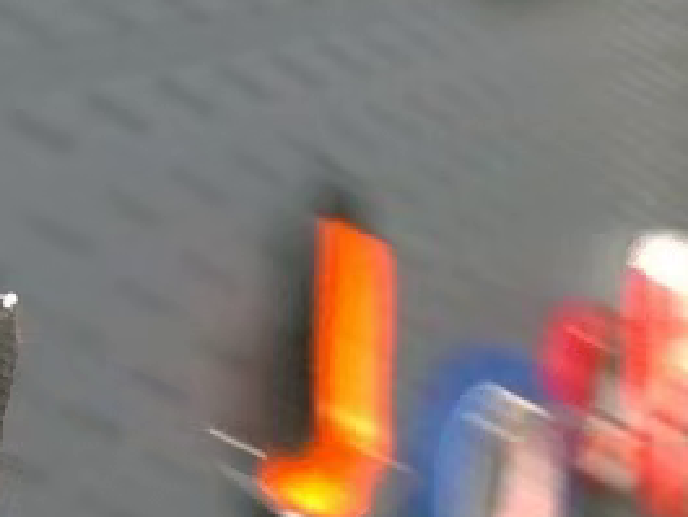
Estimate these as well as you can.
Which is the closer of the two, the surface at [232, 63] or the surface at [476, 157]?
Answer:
the surface at [232, 63]
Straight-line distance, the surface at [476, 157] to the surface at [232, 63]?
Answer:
13.9 centimetres
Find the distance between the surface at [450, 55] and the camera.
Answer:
37.8 centimetres
